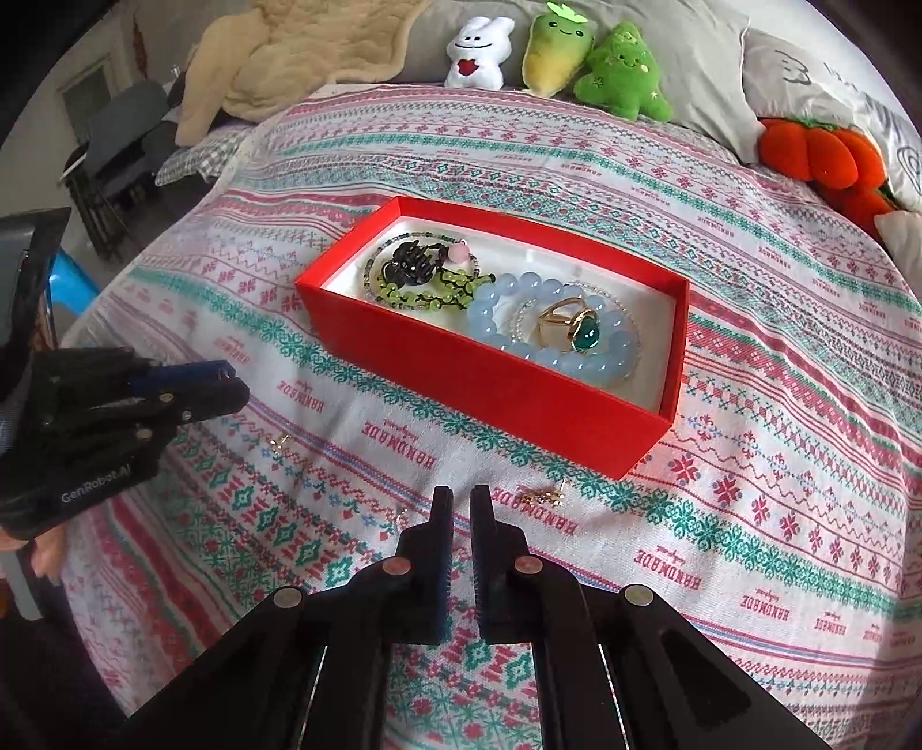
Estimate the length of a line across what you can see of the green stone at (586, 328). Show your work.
True span: about 1.6 cm
Opposite edges: (586, 315), (586, 351)
Span in the image = 351 - 315 = 36 px
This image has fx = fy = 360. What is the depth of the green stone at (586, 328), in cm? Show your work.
Depth = focal length * true span / span in the image = 360 * 1.6 / 36 = 16.0 cm
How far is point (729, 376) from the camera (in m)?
0.18
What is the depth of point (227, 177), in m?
0.50
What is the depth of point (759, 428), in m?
0.16
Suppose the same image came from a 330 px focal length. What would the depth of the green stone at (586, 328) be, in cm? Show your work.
Depth = focal length * true span / span in the image = 330 * 1.6 / 36 = 14.7 cm
